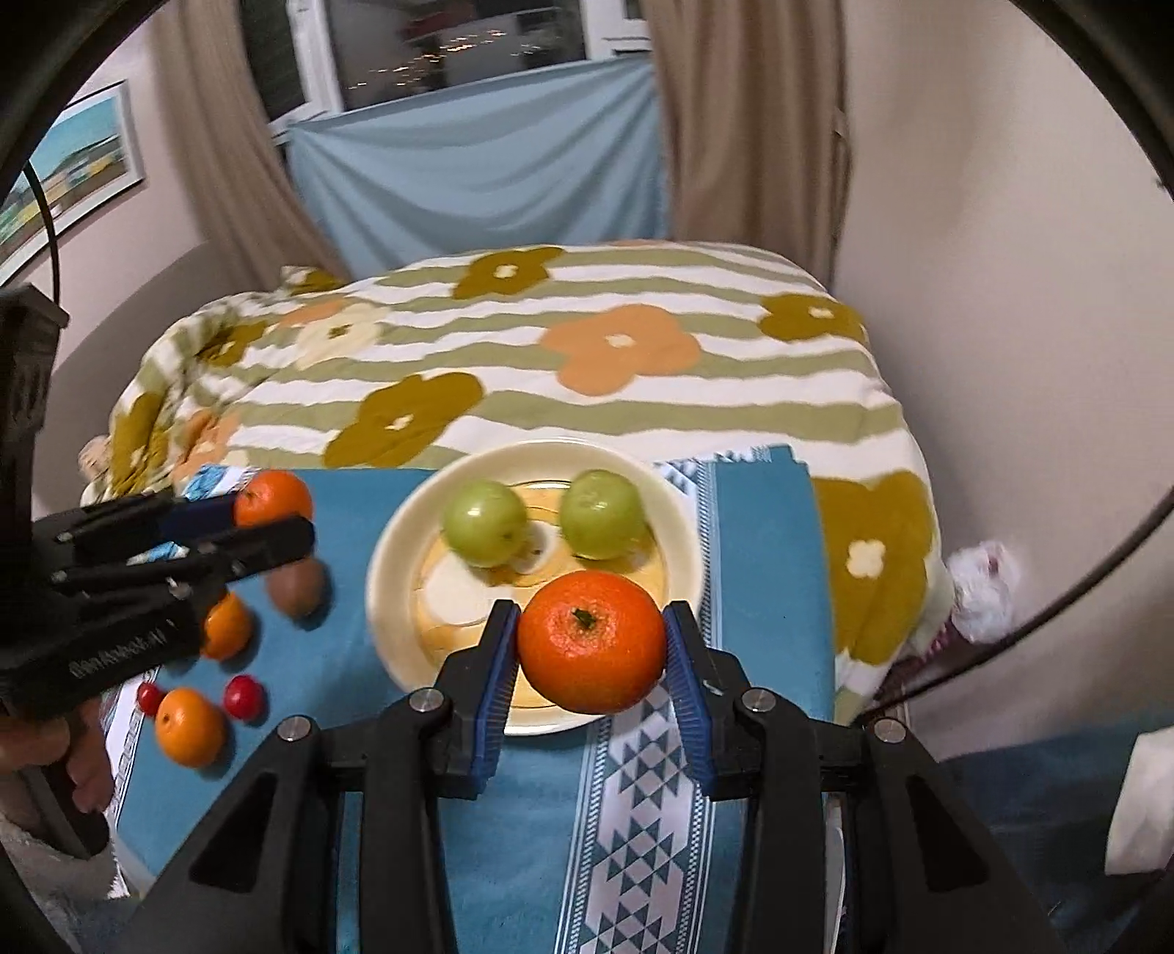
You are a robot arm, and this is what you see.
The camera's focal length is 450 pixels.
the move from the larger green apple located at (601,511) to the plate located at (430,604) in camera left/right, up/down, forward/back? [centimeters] left 11 cm / down 6 cm / forward 2 cm
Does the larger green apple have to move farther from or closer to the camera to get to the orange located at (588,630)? closer
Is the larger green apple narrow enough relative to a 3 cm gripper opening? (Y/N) N
